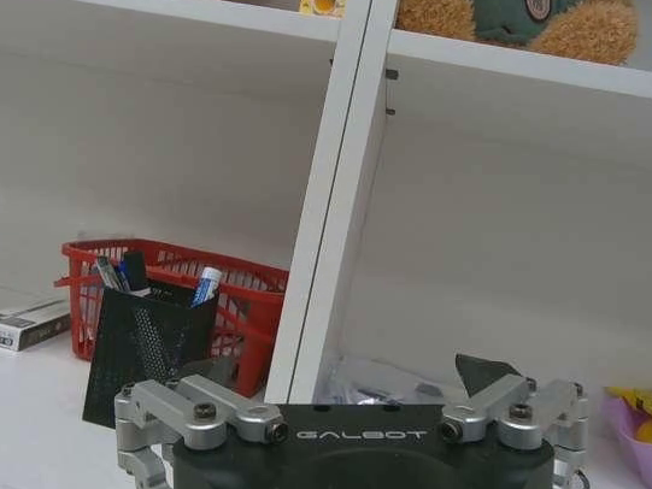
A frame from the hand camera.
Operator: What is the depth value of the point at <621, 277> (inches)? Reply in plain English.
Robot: From the viewpoint of this photo, the point at <621, 277> is 21.8 inches away.
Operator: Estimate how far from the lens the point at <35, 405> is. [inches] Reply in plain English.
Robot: The point at <35, 405> appears at a camera distance of 14.5 inches.
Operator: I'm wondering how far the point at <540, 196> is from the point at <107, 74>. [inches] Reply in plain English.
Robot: A straight line from the point at <107, 74> to the point at <540, 196> would be 22.4 inches long.
